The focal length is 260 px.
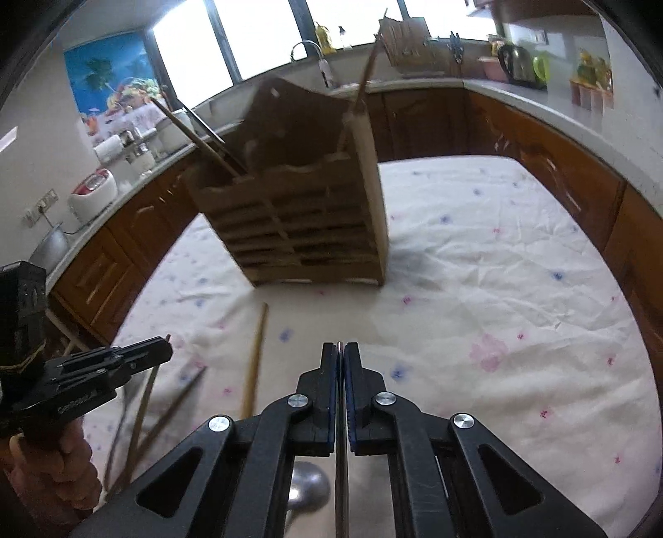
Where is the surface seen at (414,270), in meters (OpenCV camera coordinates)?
(0.063, -0.011, 0.196)

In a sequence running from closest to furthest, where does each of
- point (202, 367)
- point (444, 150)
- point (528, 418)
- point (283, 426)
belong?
point (283, 426) → point (528, 418) → point (202, 367) → point (444, 150)

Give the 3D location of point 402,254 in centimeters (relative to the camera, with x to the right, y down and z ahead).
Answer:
(5.7, -2.5, 21.2)

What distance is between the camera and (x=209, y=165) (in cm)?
17.4

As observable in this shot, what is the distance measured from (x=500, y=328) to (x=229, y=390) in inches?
7.65

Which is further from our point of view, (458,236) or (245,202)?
(458,236)

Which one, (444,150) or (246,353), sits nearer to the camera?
(246,353)

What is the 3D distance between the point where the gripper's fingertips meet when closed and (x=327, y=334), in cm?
5.0

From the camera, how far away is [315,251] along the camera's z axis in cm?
18.7

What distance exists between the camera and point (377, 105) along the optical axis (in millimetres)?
788

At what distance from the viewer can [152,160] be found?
1030 mm

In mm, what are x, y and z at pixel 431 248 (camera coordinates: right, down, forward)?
(83, -31, 208)

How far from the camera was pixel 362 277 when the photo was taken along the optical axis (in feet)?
0.648

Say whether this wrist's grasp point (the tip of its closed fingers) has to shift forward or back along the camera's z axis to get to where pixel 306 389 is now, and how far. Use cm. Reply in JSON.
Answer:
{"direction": "back", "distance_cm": 4.2}

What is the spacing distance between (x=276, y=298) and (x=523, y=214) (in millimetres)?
263

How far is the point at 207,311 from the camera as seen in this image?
0.230 m

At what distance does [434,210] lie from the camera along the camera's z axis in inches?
9.59

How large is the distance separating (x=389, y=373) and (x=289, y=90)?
21.0 centimetres

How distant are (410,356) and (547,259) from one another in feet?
0.496

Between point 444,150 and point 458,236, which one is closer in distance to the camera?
point 458,236

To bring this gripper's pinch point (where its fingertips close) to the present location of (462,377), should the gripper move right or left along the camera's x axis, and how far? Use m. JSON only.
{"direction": "right", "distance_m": 0.074}

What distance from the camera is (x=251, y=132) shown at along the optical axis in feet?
0.580

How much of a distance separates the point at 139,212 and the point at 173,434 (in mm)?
1034

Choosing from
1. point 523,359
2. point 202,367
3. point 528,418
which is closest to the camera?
point 528,418

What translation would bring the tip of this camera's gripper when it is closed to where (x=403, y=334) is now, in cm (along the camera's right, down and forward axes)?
(4.4, -0.3, 3.4)

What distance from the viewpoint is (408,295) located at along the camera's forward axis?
0.600ft

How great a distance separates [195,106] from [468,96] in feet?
5.713
